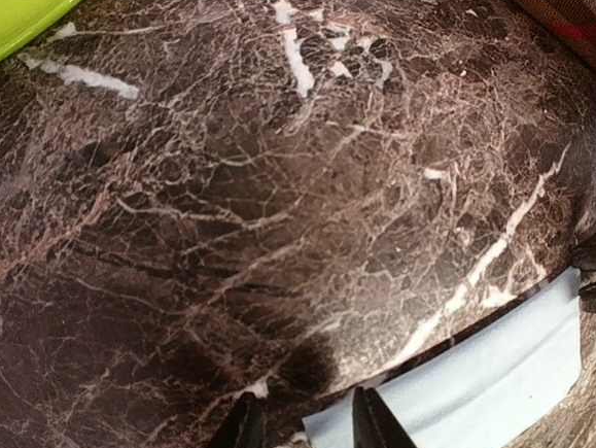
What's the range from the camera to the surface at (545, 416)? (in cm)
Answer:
Somewhere near 12.9 cm.
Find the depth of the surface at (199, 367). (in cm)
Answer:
Roughly 10.1 cm.
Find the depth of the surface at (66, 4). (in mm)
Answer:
It's about 77 mm away.
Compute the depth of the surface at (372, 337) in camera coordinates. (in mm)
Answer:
Estimated at 111 mm.
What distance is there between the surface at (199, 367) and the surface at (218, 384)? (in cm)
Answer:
Roughly 0.8 cm in a straight line.
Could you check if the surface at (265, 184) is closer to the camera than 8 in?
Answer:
yes
